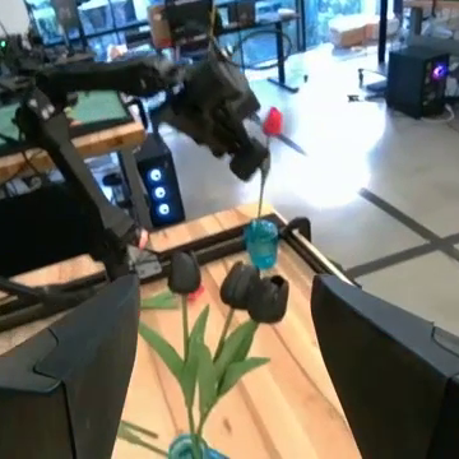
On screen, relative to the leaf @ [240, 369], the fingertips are higher.
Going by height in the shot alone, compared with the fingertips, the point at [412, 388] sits lower.
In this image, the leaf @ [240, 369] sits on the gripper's right.
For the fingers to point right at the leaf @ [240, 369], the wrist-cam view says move down.
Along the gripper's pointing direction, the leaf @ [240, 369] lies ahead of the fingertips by 23.6 centimetres.
